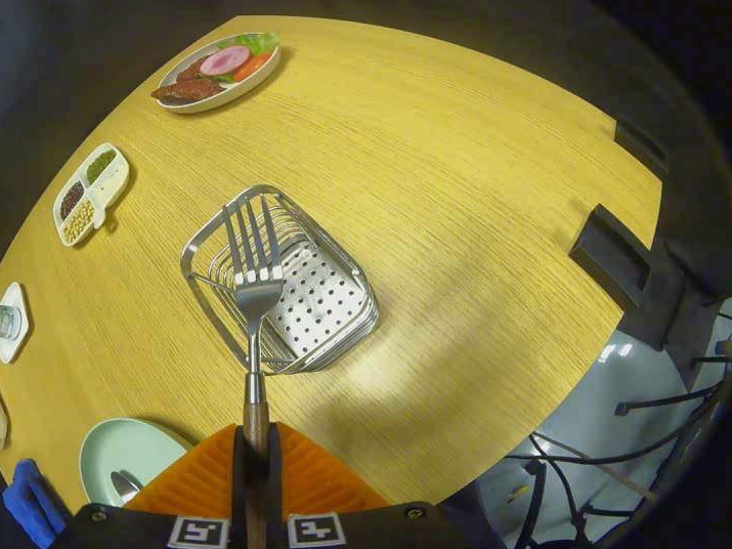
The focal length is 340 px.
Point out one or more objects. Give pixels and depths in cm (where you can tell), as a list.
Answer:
- plate (129, 449): 21.2 cm
- fork (256, 296): 13.8 cm
- wire cutlery holder (312, 310)

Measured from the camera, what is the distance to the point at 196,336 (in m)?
0.249

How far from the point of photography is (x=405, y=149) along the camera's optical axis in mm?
273

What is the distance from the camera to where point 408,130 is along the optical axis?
27.9 cm

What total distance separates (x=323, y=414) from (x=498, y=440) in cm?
12.8

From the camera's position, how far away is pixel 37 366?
0.868ft

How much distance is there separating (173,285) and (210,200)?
0.102 meters

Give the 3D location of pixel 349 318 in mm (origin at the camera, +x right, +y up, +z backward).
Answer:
(-11, -34, -231)

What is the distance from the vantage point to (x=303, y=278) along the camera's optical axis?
0.810 ft

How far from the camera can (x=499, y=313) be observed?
220 millimetres

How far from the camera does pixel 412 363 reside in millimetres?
219

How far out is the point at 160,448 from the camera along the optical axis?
8.25 inches

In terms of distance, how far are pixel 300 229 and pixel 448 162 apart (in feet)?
0.464

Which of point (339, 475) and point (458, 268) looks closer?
point (339, 475)

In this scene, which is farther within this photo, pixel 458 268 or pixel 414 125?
pixel 414 125

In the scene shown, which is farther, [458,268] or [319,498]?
[458,268]

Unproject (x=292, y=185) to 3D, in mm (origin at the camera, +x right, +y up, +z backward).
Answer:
(-60, 90, -280)

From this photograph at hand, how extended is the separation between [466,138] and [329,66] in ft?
0.649
